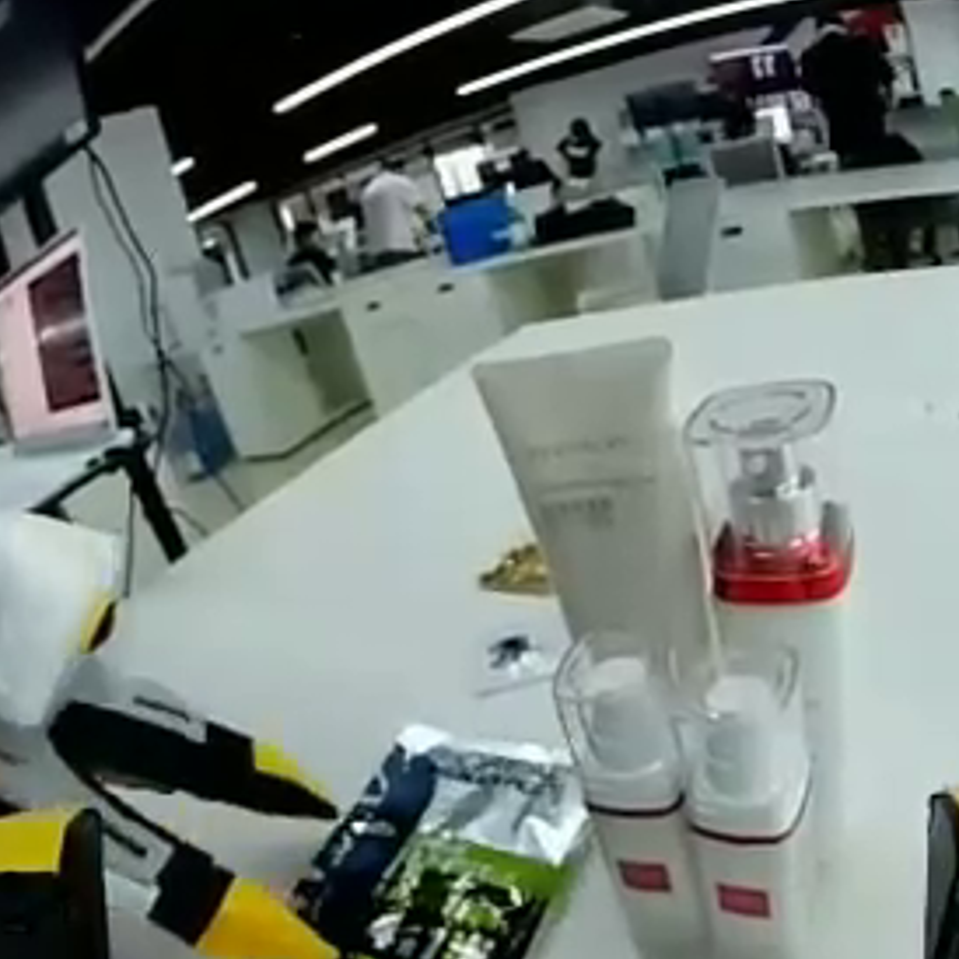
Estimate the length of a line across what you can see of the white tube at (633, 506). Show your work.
Physical size ≈ 4.9 cm
Opposite edges: (532, 522), (691, 497)
Apparent size = √((691 - 532)² + (522 - 497)²) = 161 px
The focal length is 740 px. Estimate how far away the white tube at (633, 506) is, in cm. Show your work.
Distance from the camera = focal length · physical size / apparent size = 740 · 4.9 / 161 = 22.5 cm
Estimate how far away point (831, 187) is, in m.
2.44
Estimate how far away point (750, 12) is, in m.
4.36
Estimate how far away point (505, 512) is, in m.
0.60
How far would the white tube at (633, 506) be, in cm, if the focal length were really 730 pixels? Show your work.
Distance from the camera = focal length · physical size / apparent size = 730 · 4.9 / 161 = 22.2 cm
